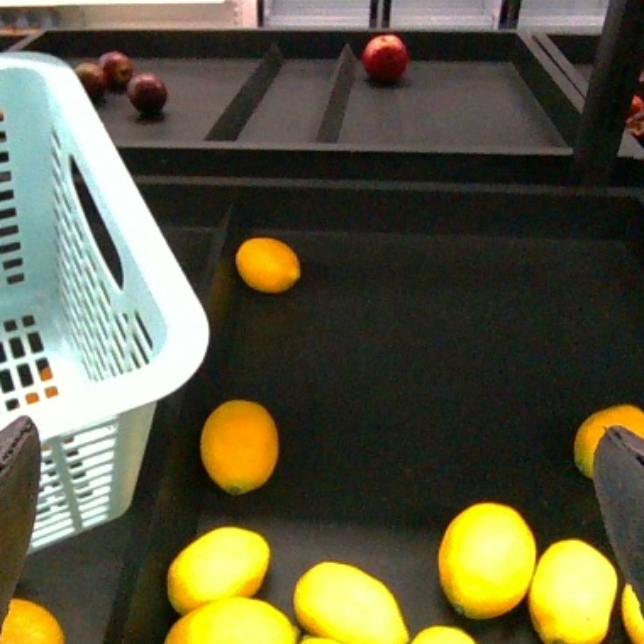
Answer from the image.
Prompt: Which half of the frame is the better place to drop a tool that must not touch the small yellow oval fruit at x=488, y=544, left or right?
Response: left

Prompt: Ignoring the half of the frame that the small yellow oval fruit at x=488, y=544 is missing from, which half remains to look at, left or right?
Response: right

